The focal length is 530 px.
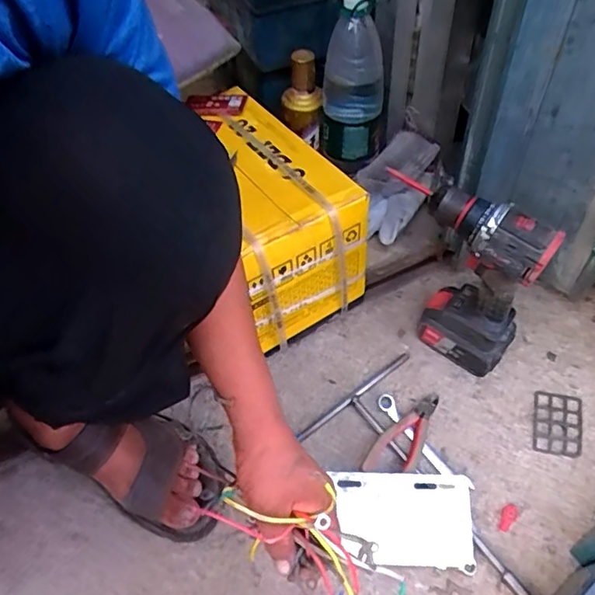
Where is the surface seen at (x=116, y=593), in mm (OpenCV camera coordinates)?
(-196, 321, 571)

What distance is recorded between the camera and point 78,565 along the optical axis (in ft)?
1.923

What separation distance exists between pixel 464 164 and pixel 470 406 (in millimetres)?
314

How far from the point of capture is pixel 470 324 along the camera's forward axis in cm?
65.1

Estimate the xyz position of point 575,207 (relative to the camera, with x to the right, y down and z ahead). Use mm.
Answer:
(350, -113, 664)

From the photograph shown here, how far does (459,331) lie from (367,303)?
0.143 meters

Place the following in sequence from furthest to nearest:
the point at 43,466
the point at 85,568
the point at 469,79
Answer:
the point at 469,79 → the point at 43,466 → the point at 85,568

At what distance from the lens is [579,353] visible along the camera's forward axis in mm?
727

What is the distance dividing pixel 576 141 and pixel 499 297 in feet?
0.685

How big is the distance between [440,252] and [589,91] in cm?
29.8

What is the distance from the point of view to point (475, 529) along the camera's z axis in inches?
24.08

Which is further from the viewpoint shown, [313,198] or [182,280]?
[313,198]

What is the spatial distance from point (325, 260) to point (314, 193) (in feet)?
0.265

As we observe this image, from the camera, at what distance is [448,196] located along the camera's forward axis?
1.835 ft

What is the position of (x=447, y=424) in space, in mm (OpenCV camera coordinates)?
(193, 163, 674)

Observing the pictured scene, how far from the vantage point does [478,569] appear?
59.0 cm

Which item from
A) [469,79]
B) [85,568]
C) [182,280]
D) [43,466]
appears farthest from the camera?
[469,79]

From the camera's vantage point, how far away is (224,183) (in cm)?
27.3

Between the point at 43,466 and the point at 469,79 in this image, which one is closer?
the point at 43,466

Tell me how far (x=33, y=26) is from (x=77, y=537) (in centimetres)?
55.7

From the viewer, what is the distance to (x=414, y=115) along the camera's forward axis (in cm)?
83.3

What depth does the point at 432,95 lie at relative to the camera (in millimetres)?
803

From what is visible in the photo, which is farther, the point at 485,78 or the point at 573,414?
the point at 573,414
